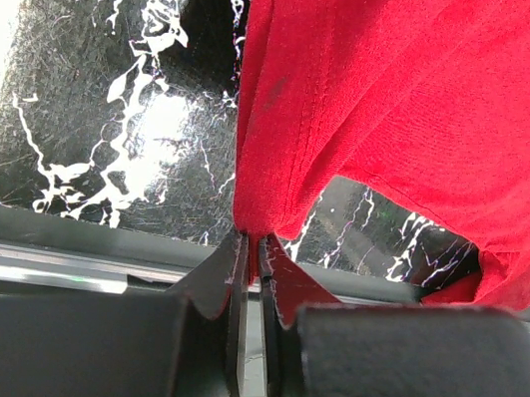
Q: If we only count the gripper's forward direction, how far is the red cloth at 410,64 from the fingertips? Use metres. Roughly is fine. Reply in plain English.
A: The gripper's remaining advance to be level with the red cloth at 410,64 is 0.12 metres.
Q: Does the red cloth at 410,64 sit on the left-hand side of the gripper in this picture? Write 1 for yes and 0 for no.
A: 0
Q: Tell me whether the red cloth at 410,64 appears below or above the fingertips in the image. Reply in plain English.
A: The red cloth at 410,64 appears above the fingertips in the image.
